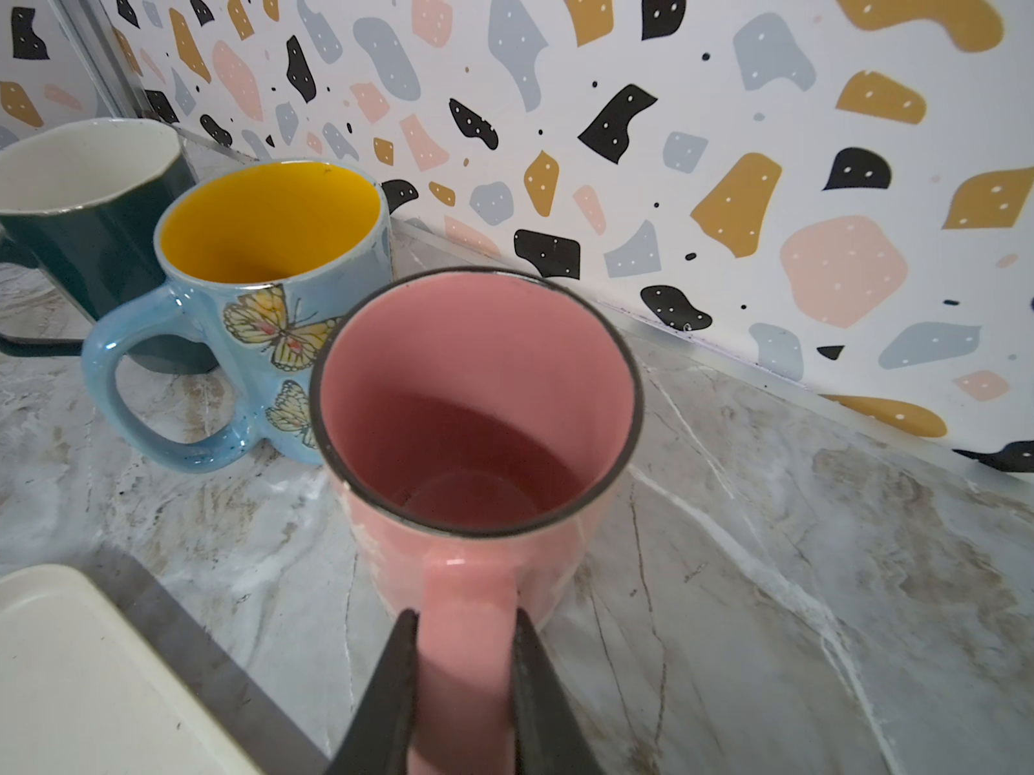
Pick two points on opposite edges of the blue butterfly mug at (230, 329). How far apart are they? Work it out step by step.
Actual size ≈ 13.8 cm
Endpoints: (176, 470), (297, 159)
Size in the image = √((297 - 176)² + (470 - 159)²) = 334 px
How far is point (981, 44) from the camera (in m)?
0.170
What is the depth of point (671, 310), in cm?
31.2
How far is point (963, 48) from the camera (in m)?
0.174
